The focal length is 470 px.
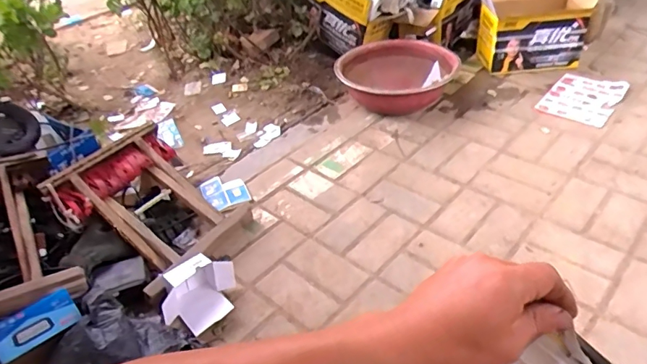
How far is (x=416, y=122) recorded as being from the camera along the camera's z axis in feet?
4.960

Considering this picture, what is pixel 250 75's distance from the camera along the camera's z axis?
6.185 feet

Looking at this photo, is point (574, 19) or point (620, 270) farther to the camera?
point (574, 19)

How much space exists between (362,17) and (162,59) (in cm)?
89.0

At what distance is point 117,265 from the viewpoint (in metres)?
1.024

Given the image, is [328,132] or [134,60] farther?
[134,60]

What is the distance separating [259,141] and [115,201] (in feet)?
1.751

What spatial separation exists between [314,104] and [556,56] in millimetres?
844

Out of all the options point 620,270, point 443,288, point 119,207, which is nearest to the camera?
point 443,288

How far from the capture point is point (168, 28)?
227.1 centimetres

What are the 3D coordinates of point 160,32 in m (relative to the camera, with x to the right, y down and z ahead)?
(-0.811, -0.739, 2.333)

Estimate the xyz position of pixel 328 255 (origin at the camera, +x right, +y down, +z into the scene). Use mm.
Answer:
(11, 171, 1091)

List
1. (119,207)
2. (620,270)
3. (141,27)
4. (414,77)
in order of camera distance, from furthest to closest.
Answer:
(141,27)
(414,77)
(119,207)
(620,270)

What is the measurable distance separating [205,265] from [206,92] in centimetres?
100.2

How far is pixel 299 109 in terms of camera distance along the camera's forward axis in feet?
5.446

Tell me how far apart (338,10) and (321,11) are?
7.3cm

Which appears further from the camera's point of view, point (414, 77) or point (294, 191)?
point (414, 77)

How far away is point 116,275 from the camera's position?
1002 millimetres

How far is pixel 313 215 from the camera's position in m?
1.200

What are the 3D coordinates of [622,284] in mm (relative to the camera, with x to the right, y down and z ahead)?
(609, 208, 956)

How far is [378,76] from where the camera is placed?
166.6 cm

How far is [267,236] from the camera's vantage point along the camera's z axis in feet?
3.847

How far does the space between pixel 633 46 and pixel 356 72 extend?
104.8cm
